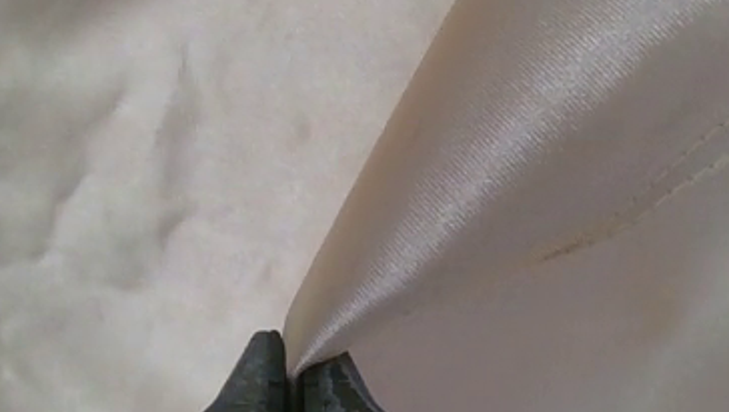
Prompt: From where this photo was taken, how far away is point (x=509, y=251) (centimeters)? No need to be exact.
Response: 18

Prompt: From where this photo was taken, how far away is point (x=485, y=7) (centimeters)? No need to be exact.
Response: 18

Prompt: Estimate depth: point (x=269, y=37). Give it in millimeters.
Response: 205

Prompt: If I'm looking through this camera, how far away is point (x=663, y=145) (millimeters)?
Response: 186

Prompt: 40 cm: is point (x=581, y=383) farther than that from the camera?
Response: No.

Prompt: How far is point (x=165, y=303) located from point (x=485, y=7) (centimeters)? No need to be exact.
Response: 11

